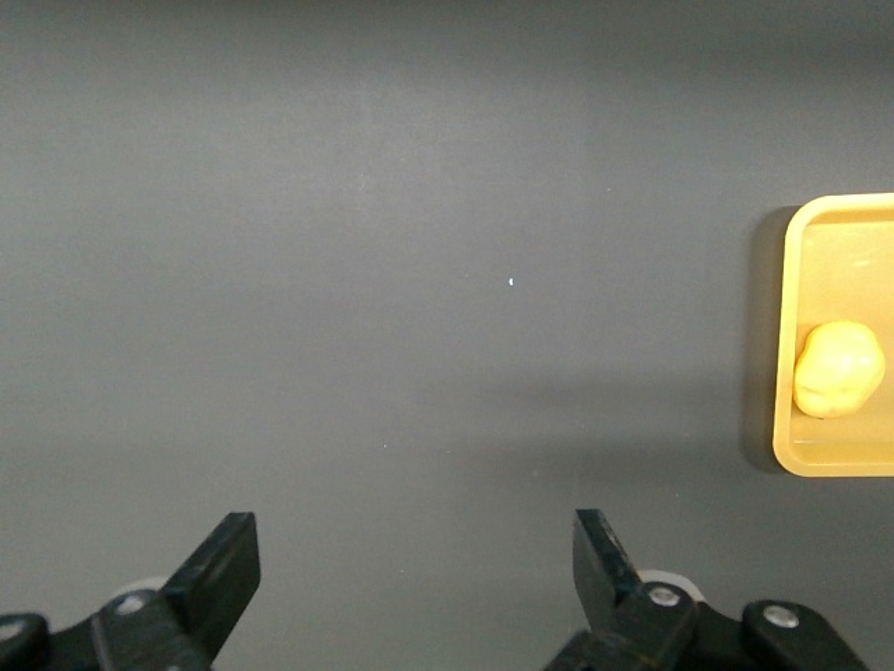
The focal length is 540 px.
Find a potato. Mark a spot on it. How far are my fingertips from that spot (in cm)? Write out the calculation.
Where the fingertips would meet: pixel (417, 546), depth ≈ 16.4 cm
Potato: pixel (838, 369), depth ≈ 47.0 cm
Ahead = object depth - fingertip depth = 47.0 - 16.4 = 30.6 cm
Right of the fingertips ≈ 34.9 cm
Down from the fingertips ≈ -3.8 cm
Straight-line distance = √(ahead² + right² + down²) = √(30.6² + 34.9² + (-3.8)²) = 46.6 cm
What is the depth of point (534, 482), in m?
0.56
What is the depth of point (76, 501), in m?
0.60
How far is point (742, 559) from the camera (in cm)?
55.9
